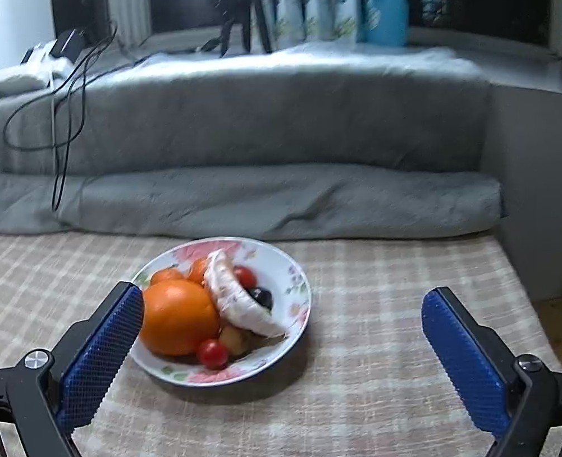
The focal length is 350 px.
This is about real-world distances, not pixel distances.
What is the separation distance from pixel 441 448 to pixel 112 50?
49.53 inches

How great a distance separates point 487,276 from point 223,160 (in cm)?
35.3

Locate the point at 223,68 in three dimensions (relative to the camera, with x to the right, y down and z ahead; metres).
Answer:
(-0.068, -0.187, 0.373)

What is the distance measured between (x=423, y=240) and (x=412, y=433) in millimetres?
247

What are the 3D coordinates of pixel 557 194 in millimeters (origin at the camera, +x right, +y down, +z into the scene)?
(444, -40, 422)

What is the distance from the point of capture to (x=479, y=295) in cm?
32.4

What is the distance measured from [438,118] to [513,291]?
223 millimetres

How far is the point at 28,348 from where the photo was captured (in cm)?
28.0

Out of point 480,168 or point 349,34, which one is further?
point 349,34

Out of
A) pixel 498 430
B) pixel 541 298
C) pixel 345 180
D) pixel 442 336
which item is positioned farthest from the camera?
pixel 541 298

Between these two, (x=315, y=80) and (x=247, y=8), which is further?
(x=247, y=8)

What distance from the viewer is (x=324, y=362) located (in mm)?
285

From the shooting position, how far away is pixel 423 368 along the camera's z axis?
26.5 centimetres

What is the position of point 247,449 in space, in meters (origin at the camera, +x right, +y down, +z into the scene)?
(-0.025, 0.166, 0.219)

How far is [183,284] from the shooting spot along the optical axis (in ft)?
0.91

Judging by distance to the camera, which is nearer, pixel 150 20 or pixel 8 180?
pixel 8 180

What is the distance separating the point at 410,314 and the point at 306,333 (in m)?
0.10

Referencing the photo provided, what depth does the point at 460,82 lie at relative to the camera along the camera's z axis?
34.5 centimetres

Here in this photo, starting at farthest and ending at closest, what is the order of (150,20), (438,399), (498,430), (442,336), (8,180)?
1. (150,20)
2. (8,180)
3. (438,399)
4. (442,336)
5. (498,430)

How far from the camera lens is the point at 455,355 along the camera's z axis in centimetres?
8.7

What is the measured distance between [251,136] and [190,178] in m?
0.09

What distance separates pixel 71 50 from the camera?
17.85 inches

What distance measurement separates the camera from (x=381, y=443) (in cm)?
21.5
